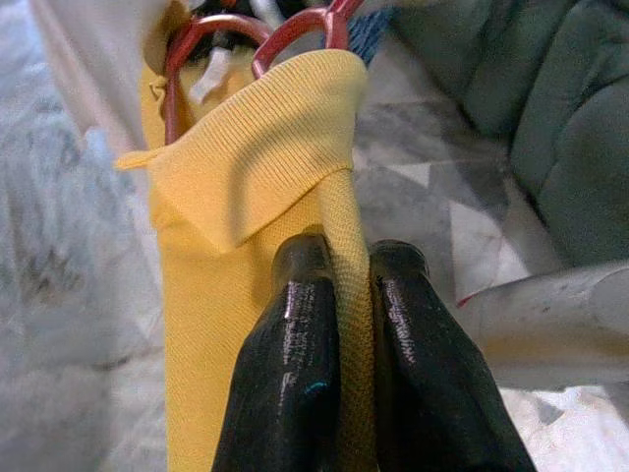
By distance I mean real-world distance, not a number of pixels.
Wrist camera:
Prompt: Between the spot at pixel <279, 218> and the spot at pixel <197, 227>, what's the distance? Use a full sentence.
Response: A string stretched from the spot at pixel <279, 218> to the spot at pixel <197, 227> would measure 2.6 centimeters.

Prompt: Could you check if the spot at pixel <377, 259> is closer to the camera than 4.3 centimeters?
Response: no

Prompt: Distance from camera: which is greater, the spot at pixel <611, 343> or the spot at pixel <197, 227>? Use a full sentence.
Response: Depth comparison of the spot at pixel <611, 343> and the spot at pixel <197, 227>: the farther is the spot at pixel <611, 343>.

